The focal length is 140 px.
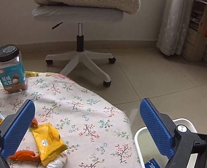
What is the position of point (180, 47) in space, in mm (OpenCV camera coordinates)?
(863, -365, 1303)

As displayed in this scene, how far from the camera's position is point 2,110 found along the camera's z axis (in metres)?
0.350

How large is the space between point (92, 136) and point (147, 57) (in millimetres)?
1145

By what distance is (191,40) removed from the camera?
1.234m

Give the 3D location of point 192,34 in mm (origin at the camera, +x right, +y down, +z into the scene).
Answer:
(1005, -497, 1193)

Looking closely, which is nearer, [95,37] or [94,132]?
[94,132]

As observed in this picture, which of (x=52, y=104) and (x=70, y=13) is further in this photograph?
(x=70, y=13)

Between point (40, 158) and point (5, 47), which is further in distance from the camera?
point (5, 47)

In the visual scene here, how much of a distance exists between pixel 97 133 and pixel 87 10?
1.695 feet

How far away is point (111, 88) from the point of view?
912mm

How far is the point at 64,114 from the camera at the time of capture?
397 mm

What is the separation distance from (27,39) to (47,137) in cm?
115.7

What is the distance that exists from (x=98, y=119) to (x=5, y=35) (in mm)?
1258

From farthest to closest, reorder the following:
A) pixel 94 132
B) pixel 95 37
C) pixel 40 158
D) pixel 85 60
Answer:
1. pixel 95 37
2. pixel 85 60
3. pixel 94 132
4. pixel 40 158

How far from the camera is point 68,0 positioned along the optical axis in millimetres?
524

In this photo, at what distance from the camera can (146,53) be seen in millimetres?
1373

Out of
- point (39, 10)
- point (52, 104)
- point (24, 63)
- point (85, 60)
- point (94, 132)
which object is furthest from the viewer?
point (24, 63)

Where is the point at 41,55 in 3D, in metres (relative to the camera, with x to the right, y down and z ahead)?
(-0.583, -0.261, 1.168)

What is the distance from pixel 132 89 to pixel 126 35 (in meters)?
0.713

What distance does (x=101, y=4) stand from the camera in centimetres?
54.1

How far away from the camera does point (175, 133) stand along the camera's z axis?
7.4cm

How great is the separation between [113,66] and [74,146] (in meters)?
0.876

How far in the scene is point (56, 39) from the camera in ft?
3.993
